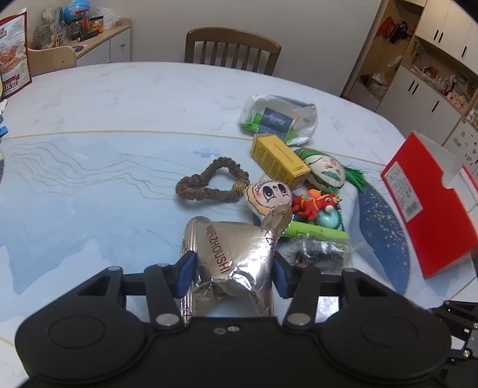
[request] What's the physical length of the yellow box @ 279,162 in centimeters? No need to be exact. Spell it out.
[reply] Eight centimetres.
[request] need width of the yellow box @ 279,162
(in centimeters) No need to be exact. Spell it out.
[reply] Four centimetres.
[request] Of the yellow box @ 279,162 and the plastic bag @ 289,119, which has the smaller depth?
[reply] The yellow box.
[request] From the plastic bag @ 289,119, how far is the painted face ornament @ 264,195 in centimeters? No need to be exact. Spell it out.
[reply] Fifteen centimetres.
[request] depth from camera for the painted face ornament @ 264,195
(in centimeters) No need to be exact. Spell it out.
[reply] Twenty-one centimetres.
